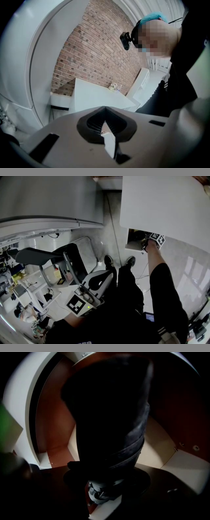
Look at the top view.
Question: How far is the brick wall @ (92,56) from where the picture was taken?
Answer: 66.5 centimeters

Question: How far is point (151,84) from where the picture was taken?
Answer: 193.1 centimeters

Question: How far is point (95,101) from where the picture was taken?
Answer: 44.1 centimeters

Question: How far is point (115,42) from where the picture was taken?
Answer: 72.7 centimeters

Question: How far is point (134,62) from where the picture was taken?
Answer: 123.0 centimeters

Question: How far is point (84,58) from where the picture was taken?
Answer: 62.7 centimeters

